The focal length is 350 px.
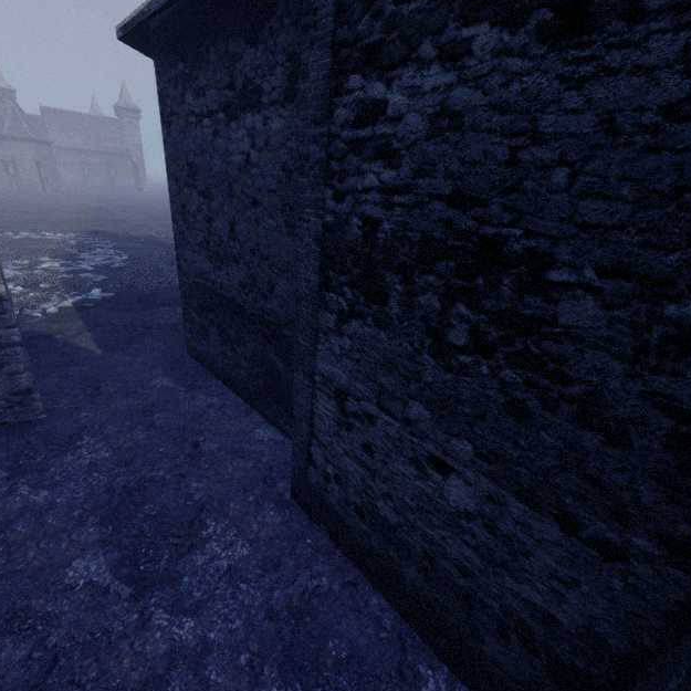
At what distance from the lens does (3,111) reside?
167ft

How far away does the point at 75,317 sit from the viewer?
11769mm

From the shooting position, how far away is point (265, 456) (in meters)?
6.62

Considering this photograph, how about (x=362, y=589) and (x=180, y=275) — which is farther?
(x=180, y=275)

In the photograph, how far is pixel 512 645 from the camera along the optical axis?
3.16 meters

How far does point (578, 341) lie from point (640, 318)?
0.33m

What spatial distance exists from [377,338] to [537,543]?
2142 mm

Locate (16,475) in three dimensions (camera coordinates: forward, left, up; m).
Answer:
(5.77, 5.34, -2.11)

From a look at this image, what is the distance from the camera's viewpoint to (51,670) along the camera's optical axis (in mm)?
3611

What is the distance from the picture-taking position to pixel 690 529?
6.66 feet

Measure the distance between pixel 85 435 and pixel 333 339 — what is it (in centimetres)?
579

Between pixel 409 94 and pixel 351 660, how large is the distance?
217 inches

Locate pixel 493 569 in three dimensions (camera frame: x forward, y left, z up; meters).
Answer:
(3.13, -1.31, -1.98)

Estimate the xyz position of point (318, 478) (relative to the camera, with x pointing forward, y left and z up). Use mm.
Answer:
(5005, 374, -1874)

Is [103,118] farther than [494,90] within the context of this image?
Yes

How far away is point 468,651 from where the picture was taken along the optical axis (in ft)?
11.8

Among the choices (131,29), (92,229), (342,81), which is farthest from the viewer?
(92,229)

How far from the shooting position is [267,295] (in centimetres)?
628

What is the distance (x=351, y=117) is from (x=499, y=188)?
1591mm

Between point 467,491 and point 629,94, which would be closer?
point 629,94

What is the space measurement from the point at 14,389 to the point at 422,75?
8321 millimetres

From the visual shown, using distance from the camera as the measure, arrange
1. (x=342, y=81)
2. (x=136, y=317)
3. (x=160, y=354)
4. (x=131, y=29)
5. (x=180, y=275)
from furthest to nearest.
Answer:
(x=136, y=317), (x=160, y=354), (x=180, y=275), (x=131, y=29), (x=342, y=81)

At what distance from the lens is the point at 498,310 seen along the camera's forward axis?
2568mm
